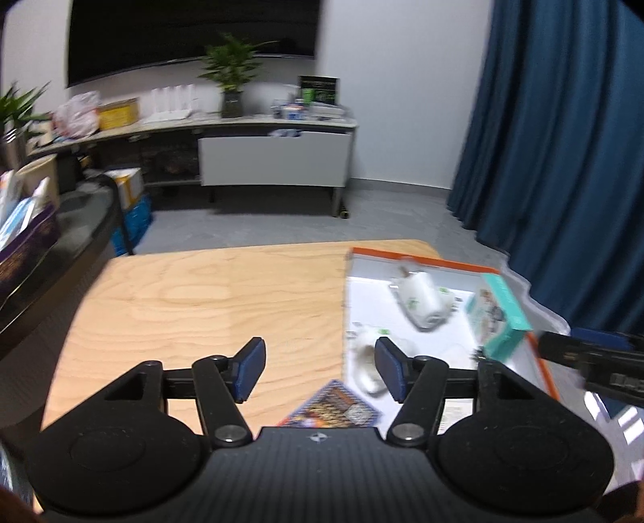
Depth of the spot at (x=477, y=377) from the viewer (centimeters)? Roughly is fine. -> 8 centimeters
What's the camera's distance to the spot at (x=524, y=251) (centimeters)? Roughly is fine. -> 109 centimeters
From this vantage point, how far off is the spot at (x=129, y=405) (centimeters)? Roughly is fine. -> 6 centimeters
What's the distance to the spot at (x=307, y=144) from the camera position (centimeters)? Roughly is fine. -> 106 centimeters
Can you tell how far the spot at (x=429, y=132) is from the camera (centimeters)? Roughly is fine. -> 145 centimeters
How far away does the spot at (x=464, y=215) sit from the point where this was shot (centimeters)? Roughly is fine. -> 147 centimeters
